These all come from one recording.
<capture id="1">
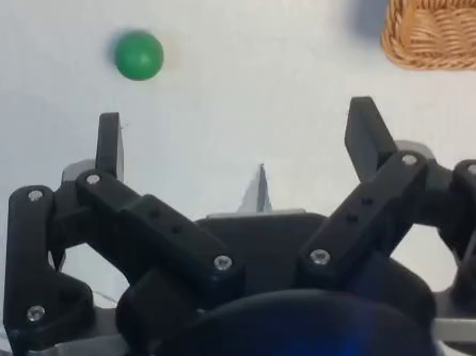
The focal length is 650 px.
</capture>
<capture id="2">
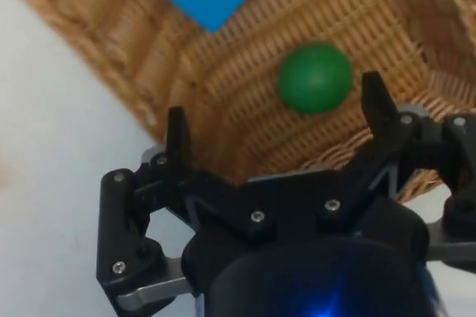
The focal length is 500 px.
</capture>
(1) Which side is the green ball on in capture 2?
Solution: right
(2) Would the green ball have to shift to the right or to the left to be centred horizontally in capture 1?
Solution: right
